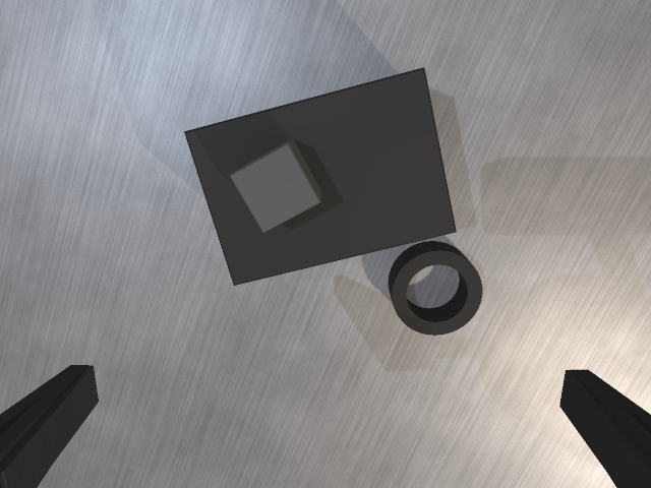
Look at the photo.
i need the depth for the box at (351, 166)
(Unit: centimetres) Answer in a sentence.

The box at (351, 166) sits about 19.8 centimetres away.

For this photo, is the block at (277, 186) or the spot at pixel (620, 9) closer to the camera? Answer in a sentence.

The block at (277, 186) is the nearer one.

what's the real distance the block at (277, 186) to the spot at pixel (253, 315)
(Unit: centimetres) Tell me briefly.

Estimated: 13.1 centimetres.

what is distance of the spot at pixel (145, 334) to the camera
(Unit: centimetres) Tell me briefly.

About 29.4 centimetres from the camera.

